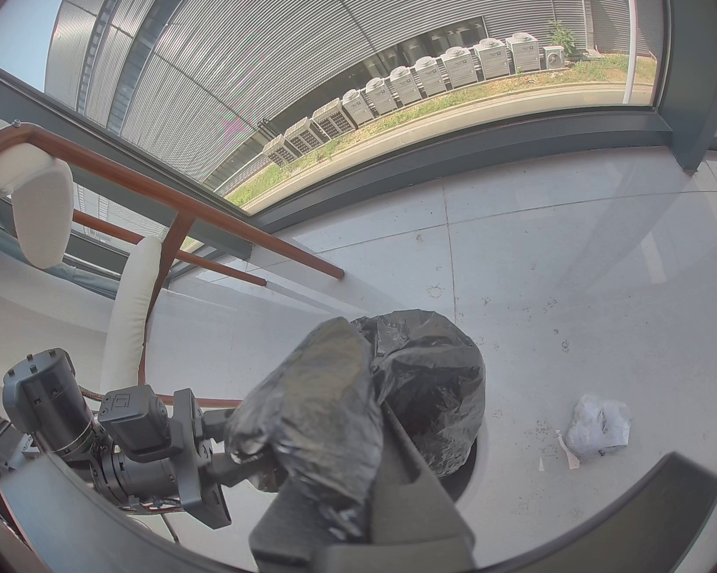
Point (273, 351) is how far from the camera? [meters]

0.656 m

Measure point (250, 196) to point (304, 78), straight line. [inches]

20.0 in

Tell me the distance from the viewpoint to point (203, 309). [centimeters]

102.8 cm

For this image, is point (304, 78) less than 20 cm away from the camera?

No

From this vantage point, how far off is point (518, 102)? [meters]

0.347 m

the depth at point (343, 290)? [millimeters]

575 mm

